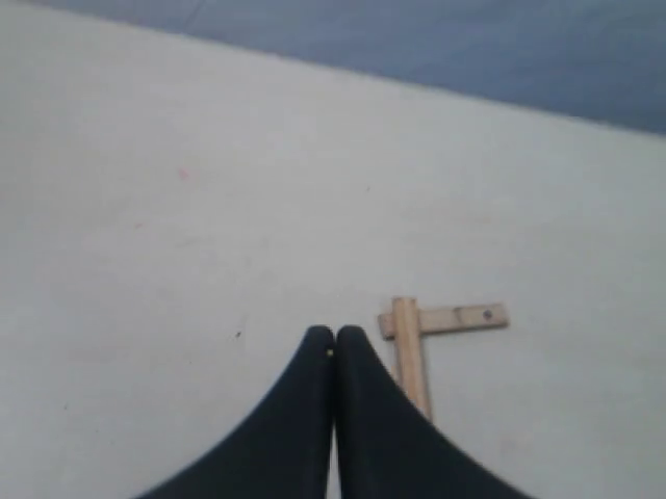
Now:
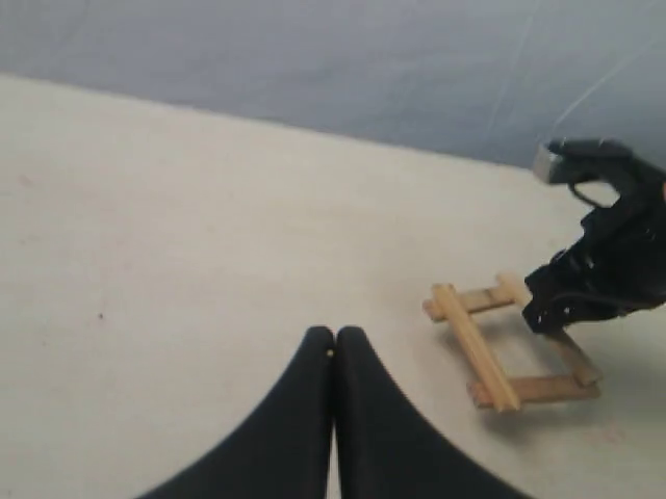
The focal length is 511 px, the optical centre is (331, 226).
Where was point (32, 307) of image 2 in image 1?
[184, 325]
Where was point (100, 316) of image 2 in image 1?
[238, 334]
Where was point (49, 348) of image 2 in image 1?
[196, 370]
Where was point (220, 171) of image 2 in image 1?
[357, 167]
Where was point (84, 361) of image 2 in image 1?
[224, 385]
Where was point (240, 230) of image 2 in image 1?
[372, 242]
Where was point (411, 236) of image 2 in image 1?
[556, 253]
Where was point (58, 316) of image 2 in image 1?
[205, 336]
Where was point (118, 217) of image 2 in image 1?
[259, 226]
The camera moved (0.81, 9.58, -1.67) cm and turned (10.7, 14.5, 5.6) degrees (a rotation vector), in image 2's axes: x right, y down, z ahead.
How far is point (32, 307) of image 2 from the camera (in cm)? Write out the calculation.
Match in image 1: (184, 325)
Lens distortion: small
Without the rotation = (184, 325) rotated by (-10.7, -14.5, -5.6) degrees = (32, 472)
Parallax in y = 472 − 307 = 165 px
Pixels from centre = 472 − 226 = 246 px
Depth = (focal length × move down − pixels from centre × move ahead) / parallax = (511 × 9.58 − 246 × (-1.67)) / 165 = (4895.38 − (-410.82)) / 165 = 5306.2 / 165 = 32.2 cm
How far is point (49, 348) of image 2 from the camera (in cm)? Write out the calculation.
Match in image 1: (196, 370)
Lens distortion: small
Without the rotation = (196, 370) rotated by (-10.7, -14.5, -5.6) degrees = (49, 526)
Parallax in y = 526 − 348 = 178 px
Pixels from centre = 526 − 226 = 300 px
Depth = (focal length × move down − pixels from centre × move ahead) / parallax = (511 × 9.58 − 300 × (-1.67)) / 178 = (4895.38 − (-501)) / 178 = 5396.38 / 178 = 30.3 cm
